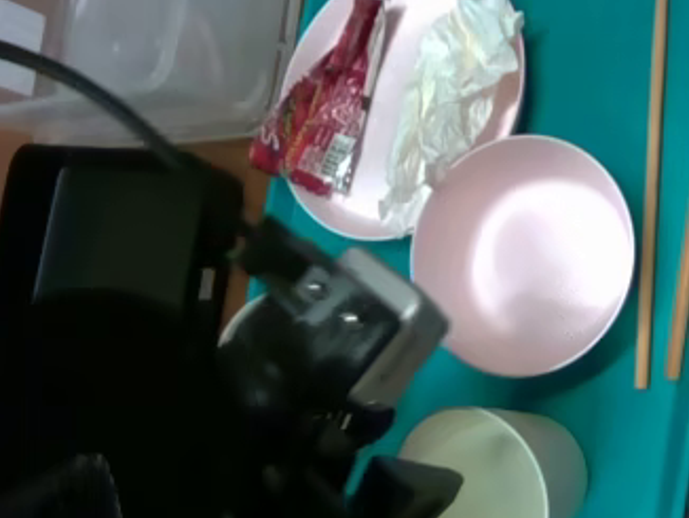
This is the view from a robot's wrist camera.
If you index the photo as a matrix with rows counted from the top, does the red wrapper sit in an earlier row than the white cup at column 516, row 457?
=> yes
Sweeping your gaze up the frame from its lower edge, which would you notice first, the white cup or the red wrapper?
=> the white cup
Does moving the red wrapper rightward, as the camera sees it, eat into the gap between it and the white cup?
=> yes
In this photo, which way should my eyes move to go from the red wrapper to the white cup, left or right?
=> right
If the white cup and the red wrapper were slid sideways until both sat on one line of sight from the camera, which would be hidden behind the other, the red wrapper or the white cup?
=> the red wrapper
